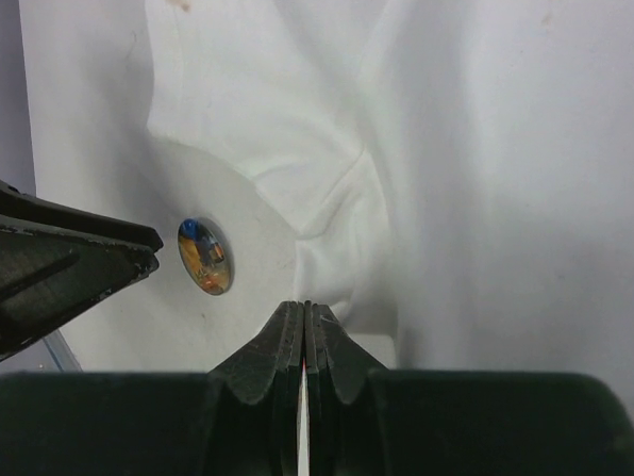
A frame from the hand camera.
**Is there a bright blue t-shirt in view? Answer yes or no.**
No.

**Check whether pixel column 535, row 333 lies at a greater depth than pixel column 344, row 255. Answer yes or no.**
No.

